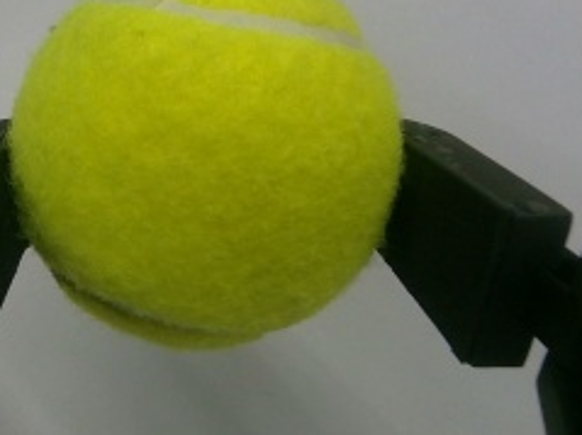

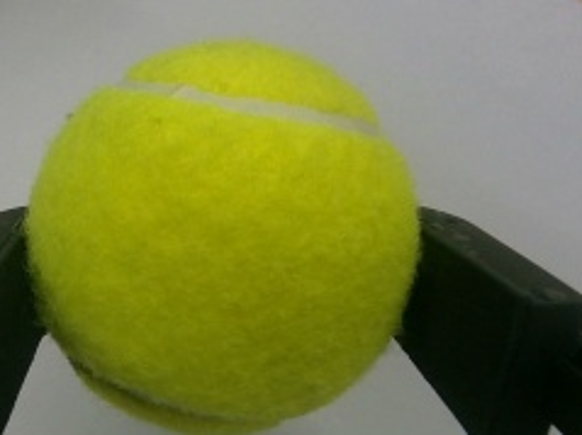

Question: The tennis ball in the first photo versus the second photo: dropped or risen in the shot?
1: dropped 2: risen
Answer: 2

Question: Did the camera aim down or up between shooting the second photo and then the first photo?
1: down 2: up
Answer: 1

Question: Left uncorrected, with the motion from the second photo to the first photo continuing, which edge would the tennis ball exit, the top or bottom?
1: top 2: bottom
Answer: 1

